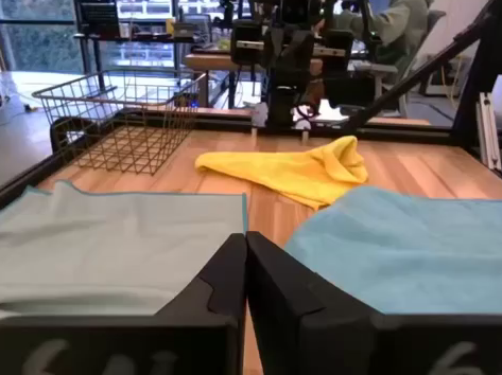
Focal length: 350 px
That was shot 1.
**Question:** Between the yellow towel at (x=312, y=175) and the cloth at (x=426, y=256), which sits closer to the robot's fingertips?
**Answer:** The cloth

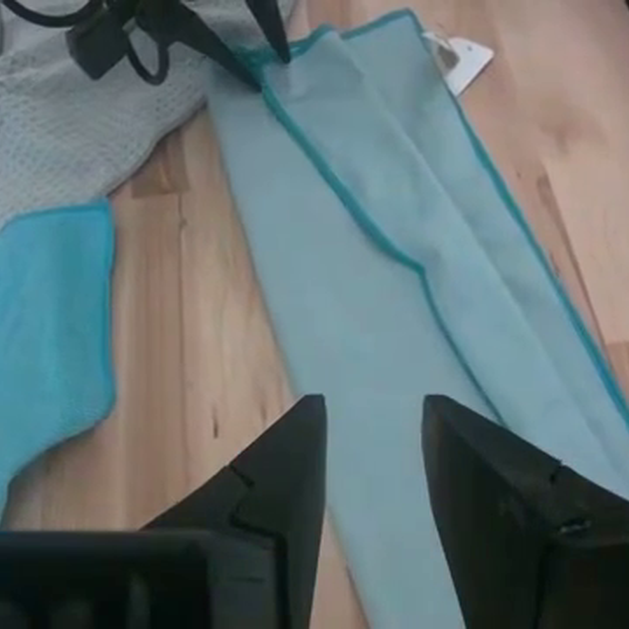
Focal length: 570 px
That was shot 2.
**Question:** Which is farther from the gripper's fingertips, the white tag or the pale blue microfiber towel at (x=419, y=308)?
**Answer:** The white tag

